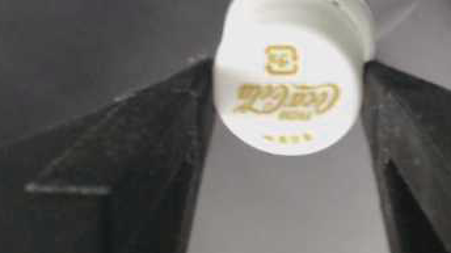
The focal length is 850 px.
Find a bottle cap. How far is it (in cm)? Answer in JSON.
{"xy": [289, 79], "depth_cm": 15.3}
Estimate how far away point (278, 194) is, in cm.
38.5
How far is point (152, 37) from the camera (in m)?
0.35
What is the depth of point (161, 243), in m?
0.12
